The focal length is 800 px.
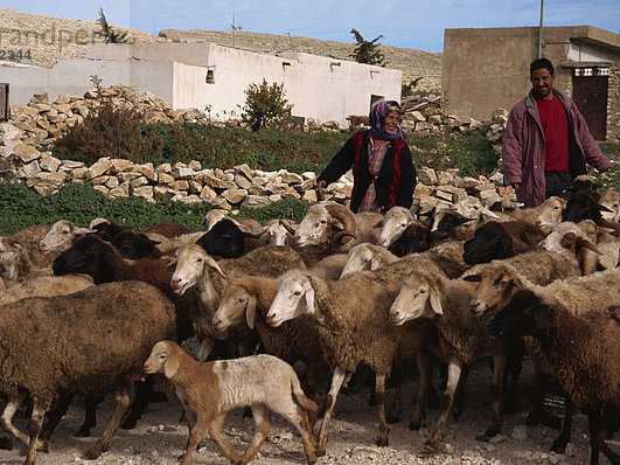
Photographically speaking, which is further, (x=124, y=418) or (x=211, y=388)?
(x=124, y=418)

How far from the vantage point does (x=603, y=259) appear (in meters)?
6.52

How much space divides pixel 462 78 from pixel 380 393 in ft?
76.4

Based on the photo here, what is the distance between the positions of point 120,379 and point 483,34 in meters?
23.9

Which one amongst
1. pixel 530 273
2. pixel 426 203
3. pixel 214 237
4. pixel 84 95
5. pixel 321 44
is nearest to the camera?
pixel 530 273

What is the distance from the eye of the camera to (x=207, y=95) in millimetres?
24429

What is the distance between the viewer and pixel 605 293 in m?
5.62

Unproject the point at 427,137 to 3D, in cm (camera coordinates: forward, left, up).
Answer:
(2419, -356, 287)

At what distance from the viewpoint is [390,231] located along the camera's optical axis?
305 inches

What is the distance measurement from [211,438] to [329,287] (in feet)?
4.22

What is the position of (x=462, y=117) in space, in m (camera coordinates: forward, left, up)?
(27.00, -5.15, 3.87)

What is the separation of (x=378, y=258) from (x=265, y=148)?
471 inches

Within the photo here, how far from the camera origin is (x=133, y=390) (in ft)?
22.4

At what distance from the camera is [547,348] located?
16.3 feet

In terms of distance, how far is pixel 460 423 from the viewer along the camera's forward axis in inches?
231

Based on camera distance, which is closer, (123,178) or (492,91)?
(123,178)

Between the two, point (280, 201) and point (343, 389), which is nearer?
point (343, 389)

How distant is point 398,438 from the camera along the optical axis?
5.62 meters

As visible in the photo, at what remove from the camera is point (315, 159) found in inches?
719

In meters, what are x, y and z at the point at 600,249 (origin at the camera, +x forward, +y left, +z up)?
(6.90, -2.50, -0.15)

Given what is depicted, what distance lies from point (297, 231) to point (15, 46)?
43.0m

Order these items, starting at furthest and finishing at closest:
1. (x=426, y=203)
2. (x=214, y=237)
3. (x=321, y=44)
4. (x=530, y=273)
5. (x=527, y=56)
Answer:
(x=321, y=44) > (x=527, y=56) > (x=426, y=203) > (x=214, y=237) > (x=530, y=273)

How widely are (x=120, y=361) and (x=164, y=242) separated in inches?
124
